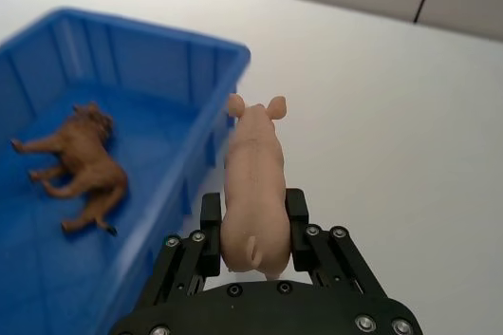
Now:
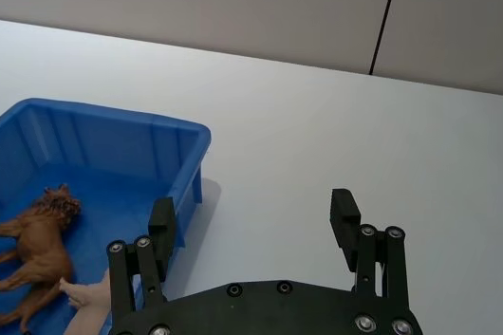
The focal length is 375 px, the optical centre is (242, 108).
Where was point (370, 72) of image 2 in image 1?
[415, 20]
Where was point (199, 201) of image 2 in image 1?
[232, 128]
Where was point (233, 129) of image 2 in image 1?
[268, 64]
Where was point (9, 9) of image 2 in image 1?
out of view
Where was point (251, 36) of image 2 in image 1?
out of view
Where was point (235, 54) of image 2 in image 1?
out of view
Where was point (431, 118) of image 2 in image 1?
[478, 69]
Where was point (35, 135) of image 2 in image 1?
[68, 48]
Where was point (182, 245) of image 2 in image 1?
[213, 165]
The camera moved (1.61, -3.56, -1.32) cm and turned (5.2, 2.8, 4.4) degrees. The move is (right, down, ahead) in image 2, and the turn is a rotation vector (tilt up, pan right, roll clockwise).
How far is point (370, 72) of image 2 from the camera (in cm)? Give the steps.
In image 1: (415, 20)
Lens distortion: small
With the camera's turn undone = (415, 20) rotated by (-5.2, -2.8, -4.4) degrees = (385, 45)
Parallax in y = 45 - 72 = -27 px
Pixels from centre = 45 - 108 = -63 px
Depth = (focal length × move down - pixels from centre × move ahead) / parallax = (375 × (-3.56) - (-63) × (-1.32)) / (-27) = (-1335 - 83.16) / (-27) = -1418.16 / (-27) = 52.5 cm
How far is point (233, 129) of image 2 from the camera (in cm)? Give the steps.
In image 1: (268, 64)
Lens distortion: small
With the camera's turn undone = (268, 64) rotated by (-5.2, -2.8, -4.4) degrees = (247, 97)
Parallax in y = 97 - 129 = -32 px
Pixels from centre = 97 - 108 = -11 px
Depth = (focal length × move down - pixels from centre × move ahead) / parallax = (375 × (-3.56) - (-11) × (-1.32)) / (-32) = (-1335 - 14.52) / (-32) = -1349.52 / (-32) = 42.2 cm
